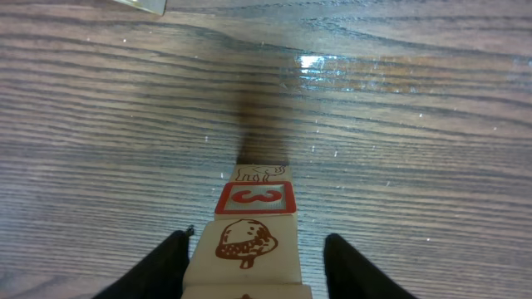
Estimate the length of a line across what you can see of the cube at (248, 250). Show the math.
Real size ≈ 3.0 cm
Endpoints: (194, 253), (298, 249)
Size in the image = sqrt((298 - 194)^2 + (253 - 249)^2) = 104 px
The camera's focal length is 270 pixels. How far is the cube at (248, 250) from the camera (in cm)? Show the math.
Depth = focal length * real size / size in the image = 270 * 3.0 / 104 = 7.8 cm
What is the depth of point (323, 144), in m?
0.149
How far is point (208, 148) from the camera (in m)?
0.152
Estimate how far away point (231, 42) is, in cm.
13.7
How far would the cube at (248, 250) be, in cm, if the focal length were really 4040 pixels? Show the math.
Depth = focal length * real size / size in the image = 4040 * 3.0 / 104 = 116.5 cm
